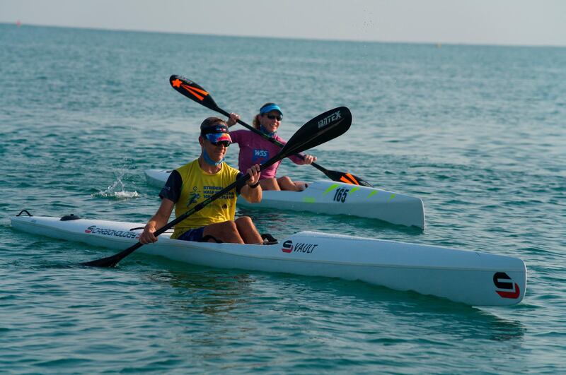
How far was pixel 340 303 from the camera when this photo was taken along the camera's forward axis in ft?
47.9

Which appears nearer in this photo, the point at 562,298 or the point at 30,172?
the point at 562,298

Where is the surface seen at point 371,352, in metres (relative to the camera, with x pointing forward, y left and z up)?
(12.29, -0.70, -1.31)

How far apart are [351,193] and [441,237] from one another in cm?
296

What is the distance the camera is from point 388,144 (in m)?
40.7

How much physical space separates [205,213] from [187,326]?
11.0 ft

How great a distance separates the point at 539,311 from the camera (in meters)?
14.8

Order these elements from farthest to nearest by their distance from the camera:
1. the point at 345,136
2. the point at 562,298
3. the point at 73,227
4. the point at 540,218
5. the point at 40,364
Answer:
1. the point at 345,136
2. the point at 540,218
3. the point at 73,227
4. the point at 562,298
5. the point at 40,364

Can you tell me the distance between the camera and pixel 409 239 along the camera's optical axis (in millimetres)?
20797

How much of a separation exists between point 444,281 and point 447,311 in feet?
1.11

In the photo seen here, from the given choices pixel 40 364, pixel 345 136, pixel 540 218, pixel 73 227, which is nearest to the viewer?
pixel 40 364

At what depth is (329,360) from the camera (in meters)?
11.9

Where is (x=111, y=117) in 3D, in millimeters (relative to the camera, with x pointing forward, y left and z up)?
(47437, 5229, 2135)

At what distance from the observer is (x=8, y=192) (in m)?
24.2

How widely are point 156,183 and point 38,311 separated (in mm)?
13059

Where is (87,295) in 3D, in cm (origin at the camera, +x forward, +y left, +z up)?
(1472, 185, -102)

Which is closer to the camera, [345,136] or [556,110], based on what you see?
[345,136]

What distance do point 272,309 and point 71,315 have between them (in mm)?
1862

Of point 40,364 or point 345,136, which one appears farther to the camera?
point 345,136

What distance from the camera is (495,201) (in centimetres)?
2602

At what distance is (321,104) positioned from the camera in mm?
67812

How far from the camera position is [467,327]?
539 inches

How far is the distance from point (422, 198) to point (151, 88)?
47333mm
